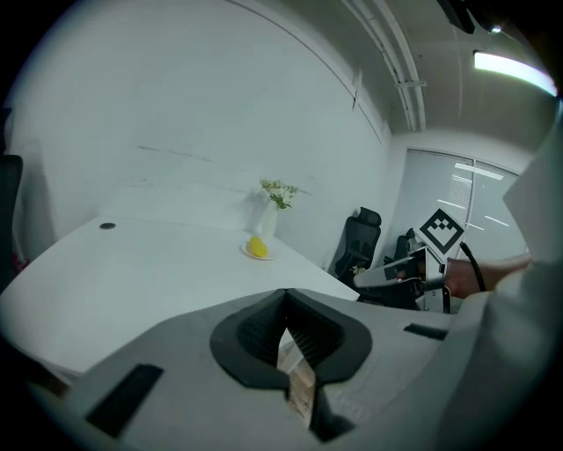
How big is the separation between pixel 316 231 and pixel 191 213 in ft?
3.125

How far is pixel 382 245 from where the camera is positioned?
6.270 ft

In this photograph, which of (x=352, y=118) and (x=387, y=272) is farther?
(x=352, y=118)

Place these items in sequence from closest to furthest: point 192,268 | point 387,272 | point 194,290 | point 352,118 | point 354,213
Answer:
point 387,272 < point 194,290 < point 192,268 < point 352,118 < point 354,213

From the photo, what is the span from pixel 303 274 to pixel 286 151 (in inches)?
27.64

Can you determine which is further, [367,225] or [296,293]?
[367,225]

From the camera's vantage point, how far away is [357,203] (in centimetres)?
146.8

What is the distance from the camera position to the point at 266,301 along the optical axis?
0.085m

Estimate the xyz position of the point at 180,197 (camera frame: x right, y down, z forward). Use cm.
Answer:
(-47.6, -12.8, 52.5)

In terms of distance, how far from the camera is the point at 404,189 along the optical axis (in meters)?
1.688

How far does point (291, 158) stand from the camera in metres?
0.796

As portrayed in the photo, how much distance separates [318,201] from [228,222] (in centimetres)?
72.0

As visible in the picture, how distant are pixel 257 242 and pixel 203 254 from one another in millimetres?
199

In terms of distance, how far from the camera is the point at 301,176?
2.896 ft

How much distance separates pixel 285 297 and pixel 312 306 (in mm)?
28

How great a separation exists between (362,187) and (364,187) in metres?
0.054

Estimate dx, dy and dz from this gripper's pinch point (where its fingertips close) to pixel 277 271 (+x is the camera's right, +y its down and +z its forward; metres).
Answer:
(-0.026, 0.101, 0.317)

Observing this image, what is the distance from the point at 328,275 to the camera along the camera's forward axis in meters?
0.494

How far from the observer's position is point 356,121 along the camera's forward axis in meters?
1.066

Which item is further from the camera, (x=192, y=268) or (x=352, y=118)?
(x=352, y=118)

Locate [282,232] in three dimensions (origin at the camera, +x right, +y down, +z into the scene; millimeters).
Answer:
(-1, 55, 939)

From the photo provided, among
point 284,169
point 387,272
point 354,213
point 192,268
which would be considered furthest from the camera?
point 354,213

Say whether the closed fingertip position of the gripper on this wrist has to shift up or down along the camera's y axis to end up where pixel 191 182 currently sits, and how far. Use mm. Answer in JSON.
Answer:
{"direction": "up", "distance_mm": 252}

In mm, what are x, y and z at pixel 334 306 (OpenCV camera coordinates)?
(34, 53, 76)

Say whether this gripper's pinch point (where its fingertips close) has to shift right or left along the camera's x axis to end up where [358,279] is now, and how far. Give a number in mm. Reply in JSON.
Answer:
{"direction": "right", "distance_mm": 122}

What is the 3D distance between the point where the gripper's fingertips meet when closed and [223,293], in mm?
228

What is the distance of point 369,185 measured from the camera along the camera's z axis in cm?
155.3
